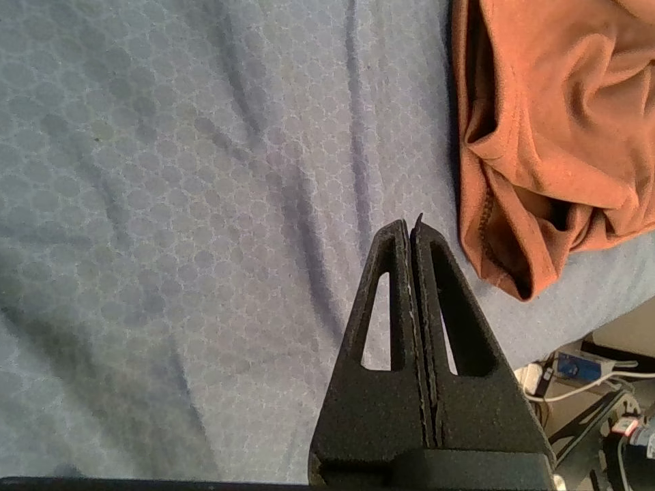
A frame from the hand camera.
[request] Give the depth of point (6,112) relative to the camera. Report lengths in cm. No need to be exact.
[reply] Its depth is about 13 cm.
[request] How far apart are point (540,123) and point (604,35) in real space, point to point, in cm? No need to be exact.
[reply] approx 8 cm
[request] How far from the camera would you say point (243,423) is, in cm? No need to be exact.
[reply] Roughly 18 cm.
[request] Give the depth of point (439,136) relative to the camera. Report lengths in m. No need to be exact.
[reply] Approximately 0.24 m.
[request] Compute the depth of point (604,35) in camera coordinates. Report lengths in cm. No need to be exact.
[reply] Around 28 cm.
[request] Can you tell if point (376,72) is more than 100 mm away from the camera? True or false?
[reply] true
